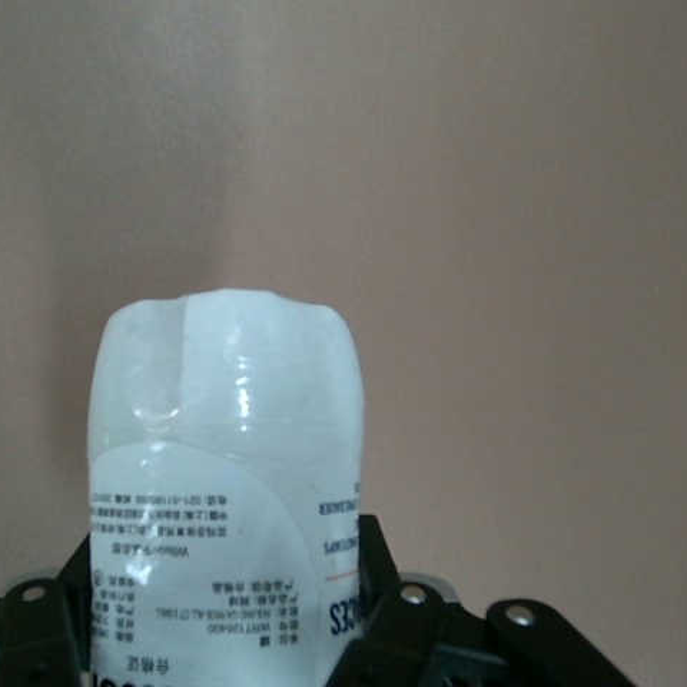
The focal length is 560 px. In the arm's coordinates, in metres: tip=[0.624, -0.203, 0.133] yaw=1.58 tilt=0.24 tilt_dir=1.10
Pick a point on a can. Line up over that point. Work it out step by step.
Can: pixel (228, 471)
Spot straight below the gripper: (200, 416)
Gap right in the image ≈ -0.008 m, after correcting for the viewing angle (in raw pixels, the point is right of the landing spot)
Gap up in the image ≈ 0.046 m, after correcting for the viewing angle (in raw pixels, the point is below the landing spot)
Image right, in the arm's axes = (cos(yaw), sin(yaw)) = (cos(1.58), sin(1.58)) = (-0.009, 1.000)
Image up, in the arm's axes = (-sin(yaw), cos(yaw)) = (-1.000, -0.009)
Move = gap right × image right + gap up × image up = -0.008 × (-0.009, 1.000) + 0.046 × (-1.000, -0.009) = (-0.046, -0.008) m
New position = tip + move = (0.624, -0.203) + (-0.046, -0.008) = (0.578, -0.211) m
Length of the move = √((-0.046)² + (-0.008)²) = 0.047 m
Already lined up (within 0.02 m)? 0.047 ≥ 0.02, so no
